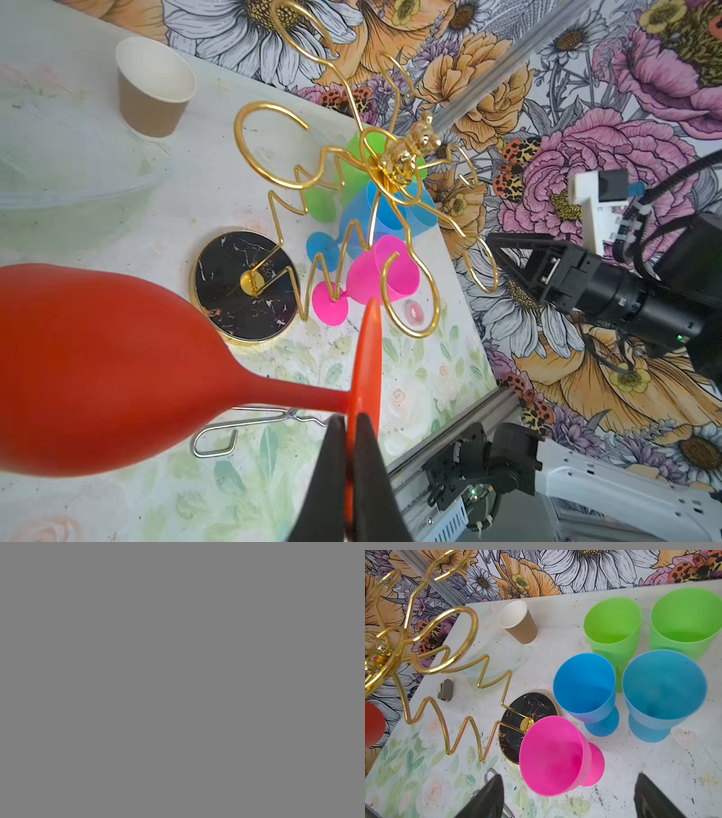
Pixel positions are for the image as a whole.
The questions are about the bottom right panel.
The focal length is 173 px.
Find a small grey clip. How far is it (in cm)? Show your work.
Position in the image: (445, 689)
Endpoints: (443, 700), (449, 679)
Size in pixels = √((449 - 443)² + (700 - 679)²) = 22 px
True size ≈ 6.7 cm
Distance = focal length · true size / size in pixels = 173 · 6.7 / 22 = 52.7 cm
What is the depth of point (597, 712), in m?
0.21
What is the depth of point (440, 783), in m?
0.43
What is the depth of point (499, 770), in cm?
39.4
